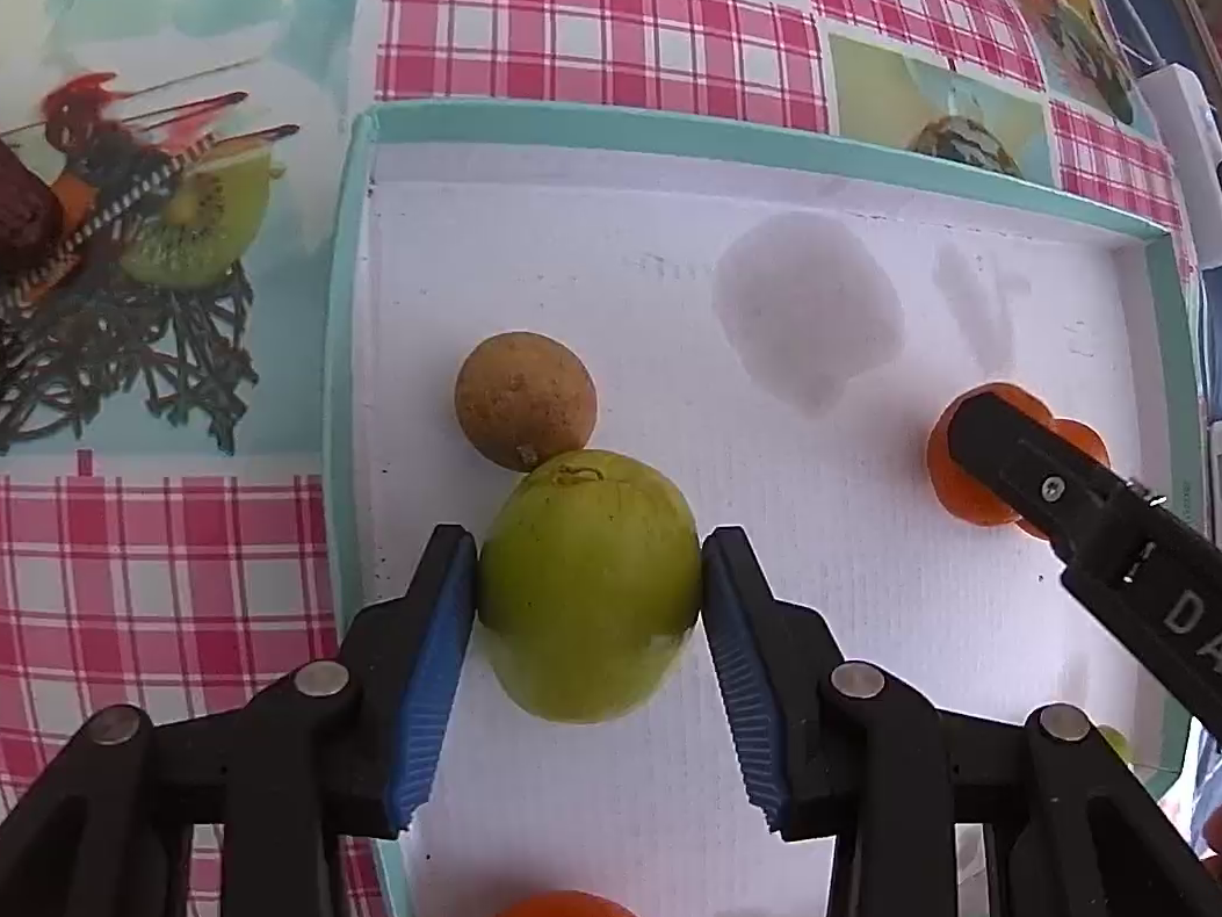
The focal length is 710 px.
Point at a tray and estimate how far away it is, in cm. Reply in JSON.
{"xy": [635, 238], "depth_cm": 15.8}
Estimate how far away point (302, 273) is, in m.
0.136
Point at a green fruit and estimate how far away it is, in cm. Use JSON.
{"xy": [590, 568], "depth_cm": 10.4}
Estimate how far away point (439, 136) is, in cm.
12.7
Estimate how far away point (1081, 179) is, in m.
0.227
